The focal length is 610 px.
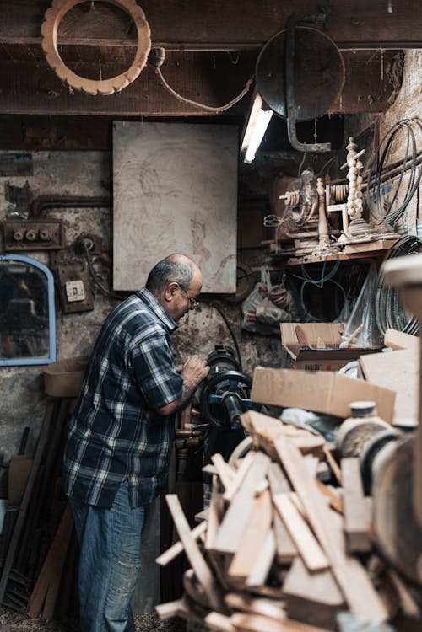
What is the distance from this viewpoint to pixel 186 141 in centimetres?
477

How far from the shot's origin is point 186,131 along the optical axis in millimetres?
4762

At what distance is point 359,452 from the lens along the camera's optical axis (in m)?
1.78

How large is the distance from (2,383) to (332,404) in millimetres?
3385

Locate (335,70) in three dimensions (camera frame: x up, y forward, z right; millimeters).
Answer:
(1114, 2777, 564)

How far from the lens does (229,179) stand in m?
4.79

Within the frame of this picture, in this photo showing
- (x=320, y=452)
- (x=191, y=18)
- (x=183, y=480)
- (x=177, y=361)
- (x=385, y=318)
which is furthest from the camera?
(x=177, y=361)

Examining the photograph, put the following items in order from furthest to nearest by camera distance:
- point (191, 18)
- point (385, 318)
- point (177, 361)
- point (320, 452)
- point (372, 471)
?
1. point (177, 361)
2. point (385, 318)
3. point (191, 18)
4. point (320, 452)
5. point (372, 471)

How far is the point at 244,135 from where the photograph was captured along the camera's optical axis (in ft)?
12.1

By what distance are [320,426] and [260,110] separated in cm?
175

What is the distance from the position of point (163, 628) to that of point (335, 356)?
2.08m

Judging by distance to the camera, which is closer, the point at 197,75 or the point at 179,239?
the point at 197,75

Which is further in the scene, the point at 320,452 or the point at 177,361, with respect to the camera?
the point at 177,361

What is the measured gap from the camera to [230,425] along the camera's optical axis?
344cm

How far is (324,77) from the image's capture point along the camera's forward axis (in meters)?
2.80

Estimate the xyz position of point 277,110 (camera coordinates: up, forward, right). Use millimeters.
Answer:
(936, 2793, 302)

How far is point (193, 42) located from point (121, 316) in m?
1.32

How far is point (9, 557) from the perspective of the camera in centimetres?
410

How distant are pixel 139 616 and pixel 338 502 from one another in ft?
9.15

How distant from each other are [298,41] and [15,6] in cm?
123

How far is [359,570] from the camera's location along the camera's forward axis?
1.35 metres

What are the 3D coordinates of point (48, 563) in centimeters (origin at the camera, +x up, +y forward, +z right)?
(-162, 402, -107)

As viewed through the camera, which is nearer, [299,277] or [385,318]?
[385,318]
